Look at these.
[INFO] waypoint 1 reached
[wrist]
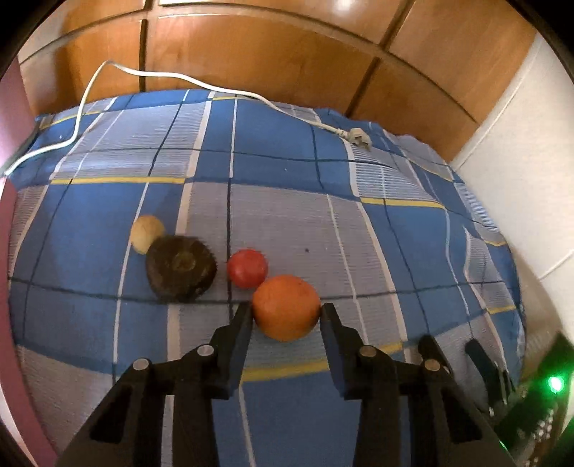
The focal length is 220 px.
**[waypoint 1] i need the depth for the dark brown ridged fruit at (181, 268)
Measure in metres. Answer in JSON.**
{"estimate_m": 0.115}

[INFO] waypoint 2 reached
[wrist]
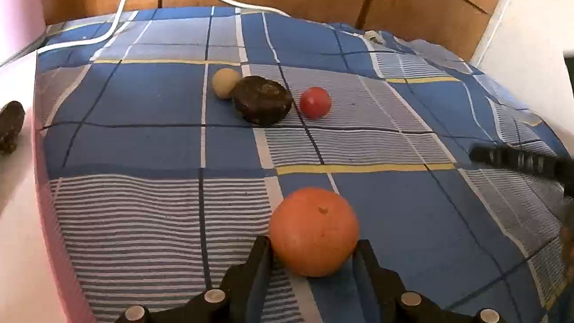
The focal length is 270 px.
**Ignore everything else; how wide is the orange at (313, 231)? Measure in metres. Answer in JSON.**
{"estimate_m": 0.037}

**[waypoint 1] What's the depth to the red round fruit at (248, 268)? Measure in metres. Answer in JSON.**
{"estimate_m": 0.128}

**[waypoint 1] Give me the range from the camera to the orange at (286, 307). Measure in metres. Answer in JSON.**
{"estimate_m": 0.101}

